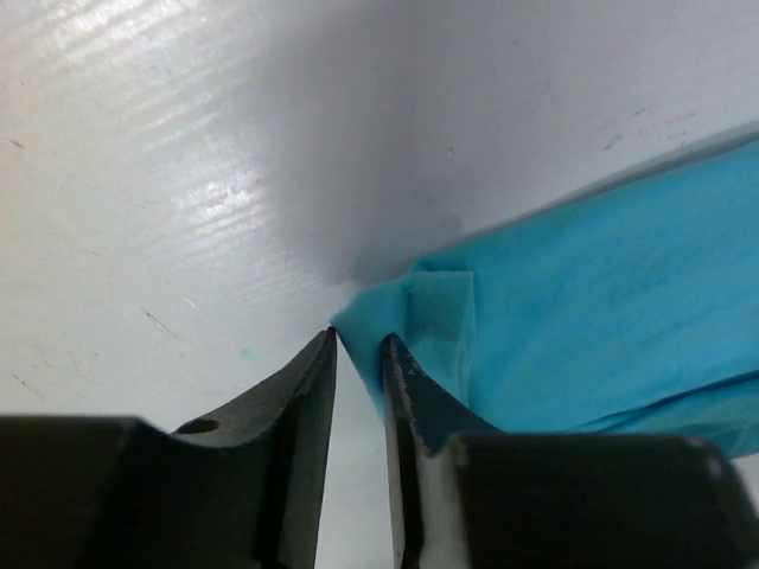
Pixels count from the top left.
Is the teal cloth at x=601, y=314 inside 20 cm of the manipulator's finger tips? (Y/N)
Y.

